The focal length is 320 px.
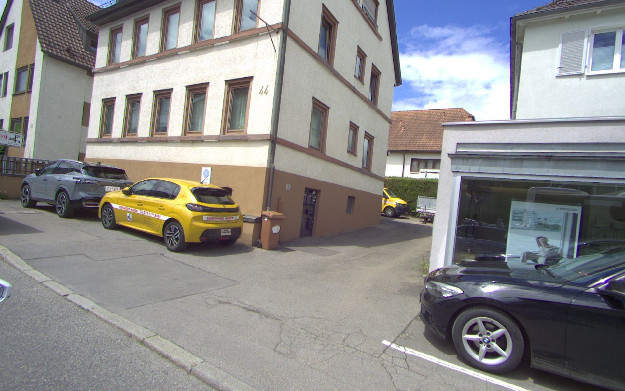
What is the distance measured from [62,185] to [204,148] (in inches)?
154

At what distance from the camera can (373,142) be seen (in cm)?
1464

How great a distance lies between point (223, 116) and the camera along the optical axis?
375 inches

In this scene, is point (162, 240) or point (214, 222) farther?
point (162, 240)

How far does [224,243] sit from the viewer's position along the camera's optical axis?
26.0 feet

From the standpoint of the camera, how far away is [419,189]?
902 inches

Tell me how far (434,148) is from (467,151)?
2299cm

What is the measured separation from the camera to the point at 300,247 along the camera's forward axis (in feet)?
29.8

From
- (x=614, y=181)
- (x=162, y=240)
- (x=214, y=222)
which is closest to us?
(x=614, y=181)

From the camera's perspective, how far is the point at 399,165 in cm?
2900

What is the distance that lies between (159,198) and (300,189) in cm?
413

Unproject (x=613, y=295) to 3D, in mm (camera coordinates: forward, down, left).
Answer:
(2695, 737, -2516)

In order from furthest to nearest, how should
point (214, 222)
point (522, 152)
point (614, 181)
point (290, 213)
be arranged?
point (290, 213), point (214, 222), point (522, 152), point (614, 181)

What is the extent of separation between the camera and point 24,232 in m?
6.90

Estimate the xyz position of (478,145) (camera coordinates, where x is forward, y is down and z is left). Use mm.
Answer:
(5922, -1035, -3030)

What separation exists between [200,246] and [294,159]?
362cm

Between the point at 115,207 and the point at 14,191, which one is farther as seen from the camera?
the point at 14,191

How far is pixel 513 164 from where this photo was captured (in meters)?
5.01

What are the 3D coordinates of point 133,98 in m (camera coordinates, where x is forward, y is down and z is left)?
(12.22, -3.87, 6.87)

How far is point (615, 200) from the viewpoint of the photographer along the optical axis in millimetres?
8023

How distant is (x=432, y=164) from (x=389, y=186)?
6284 millimetres

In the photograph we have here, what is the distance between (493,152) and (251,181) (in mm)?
5724

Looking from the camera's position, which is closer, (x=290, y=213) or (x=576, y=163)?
(x=576, y=163)
